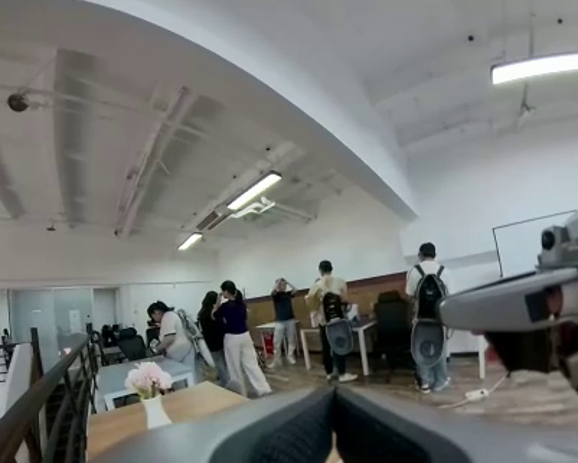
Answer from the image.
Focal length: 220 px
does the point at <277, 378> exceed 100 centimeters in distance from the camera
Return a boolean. True
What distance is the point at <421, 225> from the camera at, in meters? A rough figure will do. 2.85 meters
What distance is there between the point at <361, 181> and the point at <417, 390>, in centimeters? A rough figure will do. 237 centimeters
